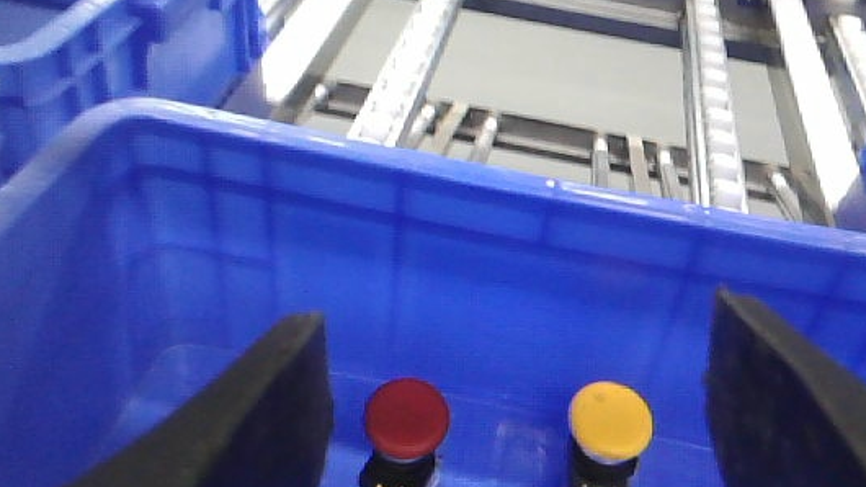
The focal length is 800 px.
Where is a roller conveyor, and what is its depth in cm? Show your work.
Pixel: (703, 97)
Edge pixels: (687, 100), (729, 94)
Size in the image = √((729 - 687)² + (100 - 94)²) = 42 px
Physical size ≈ 4.1 cm
Distance from the camera = focal length · physical size / size in the image = 800 · 4.1 / 42 = 78.1 cm
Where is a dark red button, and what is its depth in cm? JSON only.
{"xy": [409, 419], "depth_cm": 36.3}
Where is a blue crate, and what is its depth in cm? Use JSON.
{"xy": [474, 193], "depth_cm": 36.9}
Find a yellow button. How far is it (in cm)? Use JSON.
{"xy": [610, 420], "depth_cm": 37.3}
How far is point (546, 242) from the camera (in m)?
0.381
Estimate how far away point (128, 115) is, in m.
0.370
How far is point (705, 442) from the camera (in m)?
0.452
